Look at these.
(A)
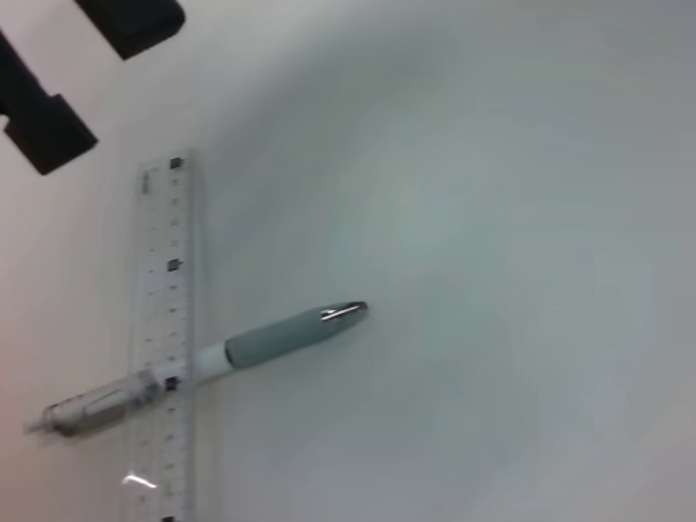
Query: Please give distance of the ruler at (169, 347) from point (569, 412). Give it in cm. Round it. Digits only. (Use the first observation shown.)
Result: 15
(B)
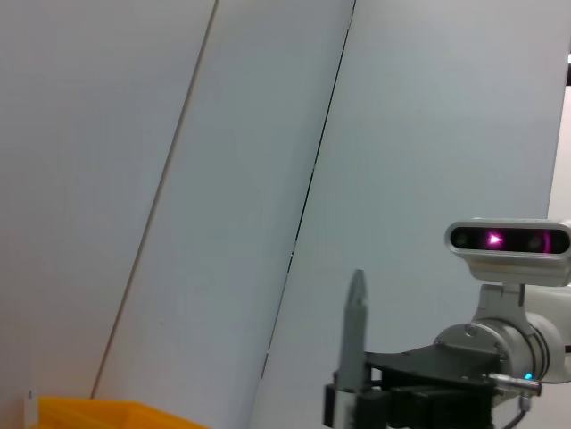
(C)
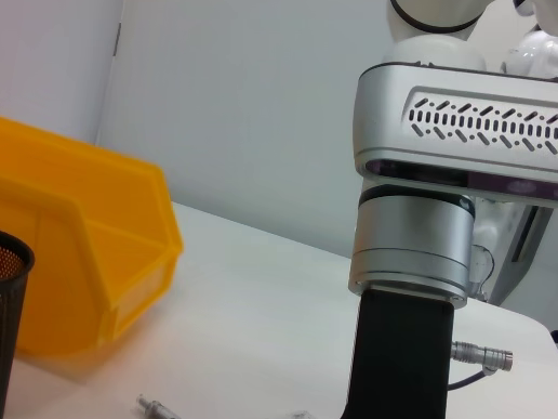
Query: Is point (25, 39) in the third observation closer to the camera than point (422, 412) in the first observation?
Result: No.
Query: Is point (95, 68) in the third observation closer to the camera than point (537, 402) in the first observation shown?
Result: No.
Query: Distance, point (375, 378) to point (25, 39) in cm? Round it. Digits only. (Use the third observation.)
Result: 52
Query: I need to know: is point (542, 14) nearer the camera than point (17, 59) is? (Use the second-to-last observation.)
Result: No.
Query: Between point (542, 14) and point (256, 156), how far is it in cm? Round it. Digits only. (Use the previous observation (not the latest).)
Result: 55
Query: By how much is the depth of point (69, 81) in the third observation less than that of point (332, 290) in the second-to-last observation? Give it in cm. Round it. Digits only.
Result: 16
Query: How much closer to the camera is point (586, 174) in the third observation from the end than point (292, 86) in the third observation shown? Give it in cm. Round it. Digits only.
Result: 56
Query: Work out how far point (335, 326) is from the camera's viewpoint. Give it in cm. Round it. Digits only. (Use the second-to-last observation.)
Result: 90
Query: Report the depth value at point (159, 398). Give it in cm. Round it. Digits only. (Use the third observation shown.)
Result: 44
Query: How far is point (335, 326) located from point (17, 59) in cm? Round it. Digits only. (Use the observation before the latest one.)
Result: 63
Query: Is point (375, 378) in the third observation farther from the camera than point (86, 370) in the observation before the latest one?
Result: No.
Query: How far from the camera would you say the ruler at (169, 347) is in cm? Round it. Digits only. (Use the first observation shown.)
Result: 31
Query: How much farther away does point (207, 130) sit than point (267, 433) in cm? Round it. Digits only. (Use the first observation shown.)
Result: 5
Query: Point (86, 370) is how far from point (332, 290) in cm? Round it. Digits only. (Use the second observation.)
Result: 46
